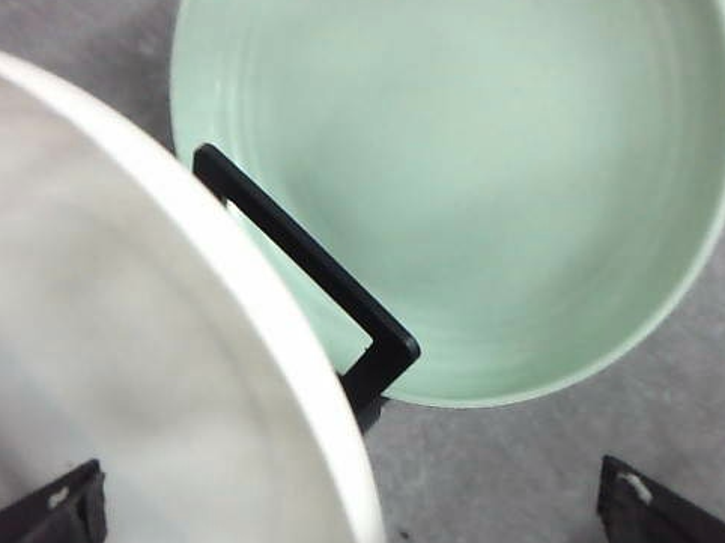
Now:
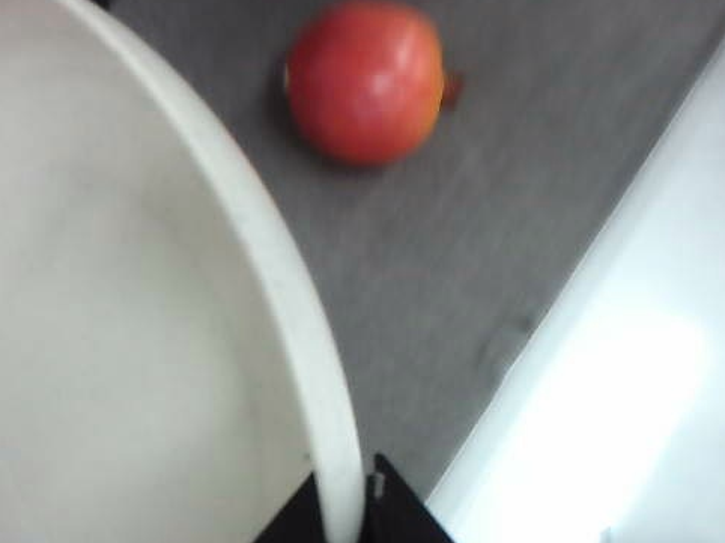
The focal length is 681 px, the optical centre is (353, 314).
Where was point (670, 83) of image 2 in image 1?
out of view
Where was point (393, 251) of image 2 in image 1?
out of view
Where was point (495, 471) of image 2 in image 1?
out of view
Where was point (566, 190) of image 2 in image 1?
out of view
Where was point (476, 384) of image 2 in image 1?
out of view
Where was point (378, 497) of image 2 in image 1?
on the gripper
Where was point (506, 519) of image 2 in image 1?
out of view
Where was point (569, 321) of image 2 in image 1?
out of view
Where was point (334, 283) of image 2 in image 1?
out of view
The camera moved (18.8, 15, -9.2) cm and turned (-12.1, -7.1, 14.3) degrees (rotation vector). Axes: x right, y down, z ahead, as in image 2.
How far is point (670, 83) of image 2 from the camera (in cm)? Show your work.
In image 1: out of view, so can't triangulate
Estimated depth ≈ 39.4 cm
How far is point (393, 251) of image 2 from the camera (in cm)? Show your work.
In image 1: out of view, so can't triangulate
Estimated depth ≈ 37.5 cm
